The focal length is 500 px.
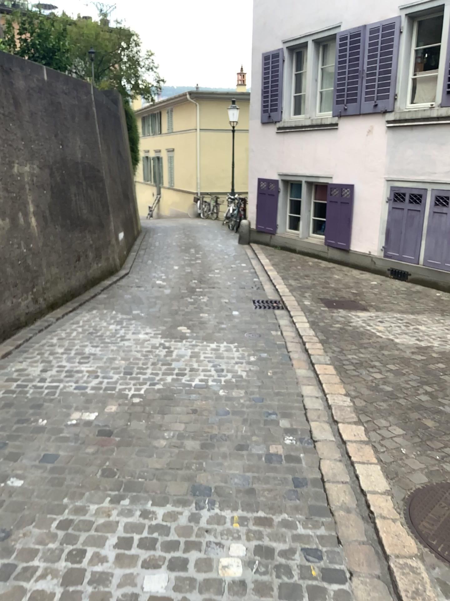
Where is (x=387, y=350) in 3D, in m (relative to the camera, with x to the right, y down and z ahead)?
(1.50, 0.51, 4.64)

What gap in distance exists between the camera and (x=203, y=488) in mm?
2514

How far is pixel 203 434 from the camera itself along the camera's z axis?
10.00 ft

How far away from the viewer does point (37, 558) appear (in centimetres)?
201

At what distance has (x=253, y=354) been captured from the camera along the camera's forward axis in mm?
4469

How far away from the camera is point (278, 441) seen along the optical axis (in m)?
3.00

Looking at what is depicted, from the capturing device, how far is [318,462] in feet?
9.16

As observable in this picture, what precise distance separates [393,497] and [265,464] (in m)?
0.68

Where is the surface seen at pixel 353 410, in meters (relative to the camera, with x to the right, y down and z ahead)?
(0.86, 0.78, 3.35)

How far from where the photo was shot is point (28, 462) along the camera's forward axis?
266 centimetres

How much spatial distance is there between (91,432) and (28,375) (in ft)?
3.55

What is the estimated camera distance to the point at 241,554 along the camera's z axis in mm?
2078

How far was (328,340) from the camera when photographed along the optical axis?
15.8ft

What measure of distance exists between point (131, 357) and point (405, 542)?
2718 mm

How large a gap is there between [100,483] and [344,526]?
1186mm

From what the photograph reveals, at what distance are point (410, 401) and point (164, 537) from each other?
213 cm

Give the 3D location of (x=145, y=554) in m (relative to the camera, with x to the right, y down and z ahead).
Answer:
(-0.32, 1.06, 2.06)

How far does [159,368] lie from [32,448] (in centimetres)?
140
